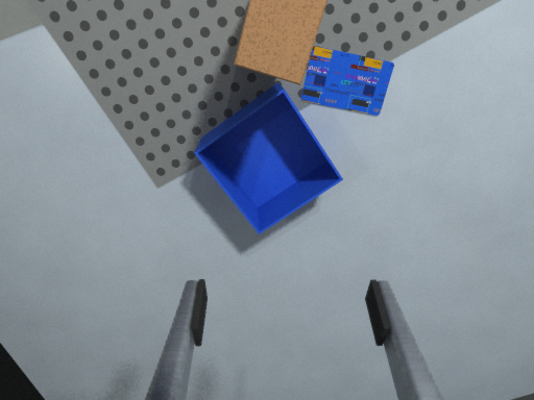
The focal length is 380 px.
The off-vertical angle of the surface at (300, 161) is 90°.
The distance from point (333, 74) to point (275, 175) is 12.0 cm.
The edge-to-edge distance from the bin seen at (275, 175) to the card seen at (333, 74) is 1.1 cm.
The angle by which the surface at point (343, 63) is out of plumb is 90°.
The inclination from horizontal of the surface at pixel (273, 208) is 90°.
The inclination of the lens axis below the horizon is 68°.
